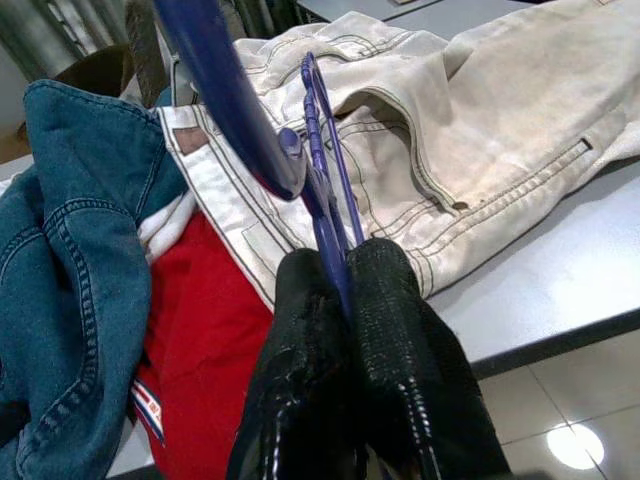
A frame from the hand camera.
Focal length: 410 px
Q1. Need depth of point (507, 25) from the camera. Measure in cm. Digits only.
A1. 29.9

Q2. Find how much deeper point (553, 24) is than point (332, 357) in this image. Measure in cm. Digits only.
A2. 22.2

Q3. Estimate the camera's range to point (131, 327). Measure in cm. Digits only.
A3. 21.1

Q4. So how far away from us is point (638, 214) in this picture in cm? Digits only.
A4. 22.6

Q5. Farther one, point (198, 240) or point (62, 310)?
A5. point (198, 240)

